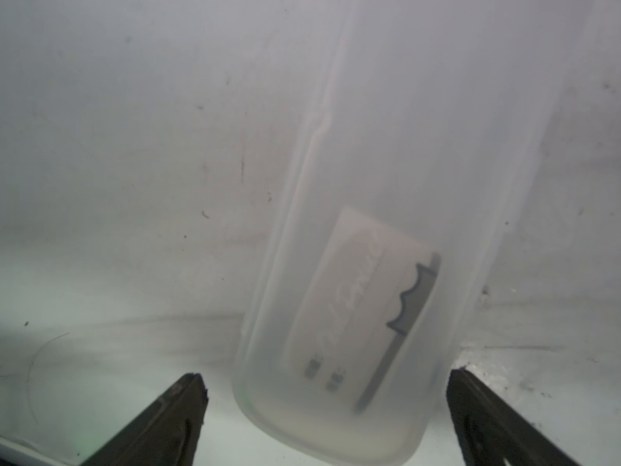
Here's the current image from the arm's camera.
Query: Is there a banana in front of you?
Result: No, there isn't a banana in view.
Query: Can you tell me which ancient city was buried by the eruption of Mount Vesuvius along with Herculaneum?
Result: Pompeii
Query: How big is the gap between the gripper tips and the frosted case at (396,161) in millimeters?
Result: 82 millimeters
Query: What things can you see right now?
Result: a frosted plastic case, a pale label, black gripper fingertips, a scuffed pale surface
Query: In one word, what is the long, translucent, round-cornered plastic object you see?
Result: Case
